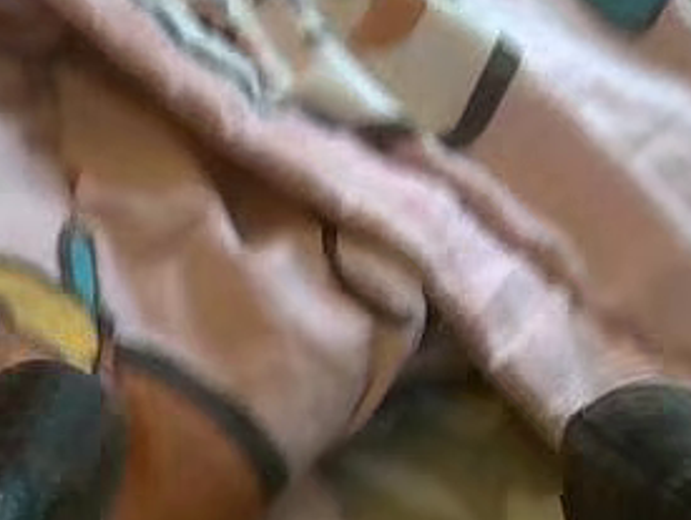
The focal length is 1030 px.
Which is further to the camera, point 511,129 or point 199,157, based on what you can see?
point 511,129

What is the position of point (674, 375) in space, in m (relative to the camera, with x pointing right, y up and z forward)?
(0.102, -0.037, 0.319)

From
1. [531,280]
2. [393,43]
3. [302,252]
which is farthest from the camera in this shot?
[393,43]

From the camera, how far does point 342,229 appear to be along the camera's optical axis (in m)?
0.295

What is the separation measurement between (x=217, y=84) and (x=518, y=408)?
5.25 inches

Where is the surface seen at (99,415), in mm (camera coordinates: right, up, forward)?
(-24, -15, 94)

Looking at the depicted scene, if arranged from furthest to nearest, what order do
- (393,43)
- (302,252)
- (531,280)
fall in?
(393,43), (531,280), (302,252)

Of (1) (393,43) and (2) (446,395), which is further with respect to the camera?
(1) (393,43)

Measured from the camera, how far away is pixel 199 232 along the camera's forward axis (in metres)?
0.286

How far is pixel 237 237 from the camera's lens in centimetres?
29.0

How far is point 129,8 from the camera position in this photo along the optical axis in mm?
318

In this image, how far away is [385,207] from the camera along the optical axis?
0.299m

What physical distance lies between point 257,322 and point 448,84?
127 millimetres

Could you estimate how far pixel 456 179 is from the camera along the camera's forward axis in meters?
0.333

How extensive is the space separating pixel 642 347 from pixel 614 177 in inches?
2.29

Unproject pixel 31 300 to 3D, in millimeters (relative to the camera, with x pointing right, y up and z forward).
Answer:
(-82, -10, 255)

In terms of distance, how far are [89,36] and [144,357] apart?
109 mm

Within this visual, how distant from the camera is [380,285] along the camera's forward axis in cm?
28.8

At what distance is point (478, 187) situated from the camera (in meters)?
0.333

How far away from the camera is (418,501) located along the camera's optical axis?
308 millimetres

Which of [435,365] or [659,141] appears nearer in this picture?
[435,365]

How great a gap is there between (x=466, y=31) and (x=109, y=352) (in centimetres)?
18.0

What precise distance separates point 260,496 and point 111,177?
0.339 ft
